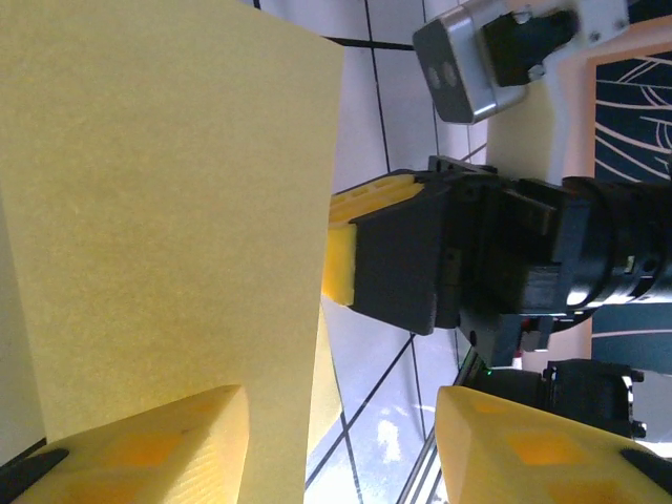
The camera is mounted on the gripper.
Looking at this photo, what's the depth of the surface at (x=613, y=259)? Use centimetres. about 16.2 centimetres
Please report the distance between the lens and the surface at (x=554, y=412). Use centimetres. about 38.8 centimetres
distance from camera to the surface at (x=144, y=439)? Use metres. about 0.070 metres
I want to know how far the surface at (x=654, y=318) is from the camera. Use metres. about 0.635 metres
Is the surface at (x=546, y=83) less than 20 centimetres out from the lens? yes
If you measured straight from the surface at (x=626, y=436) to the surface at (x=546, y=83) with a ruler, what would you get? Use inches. about 13.6 inches
